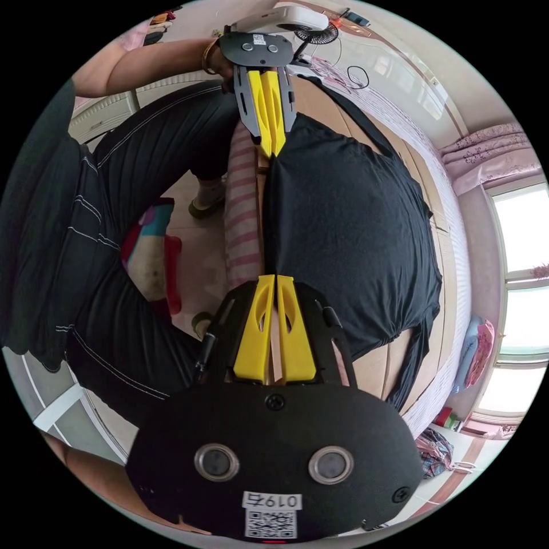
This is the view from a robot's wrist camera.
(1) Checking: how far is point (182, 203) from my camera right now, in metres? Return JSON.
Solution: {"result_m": 1.089}
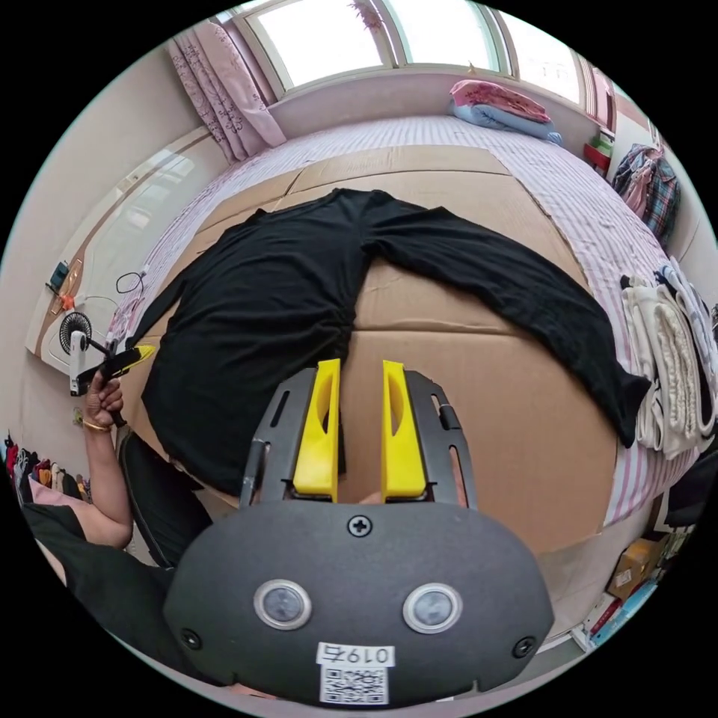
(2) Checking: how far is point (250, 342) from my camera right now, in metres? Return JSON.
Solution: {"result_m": 0.438}
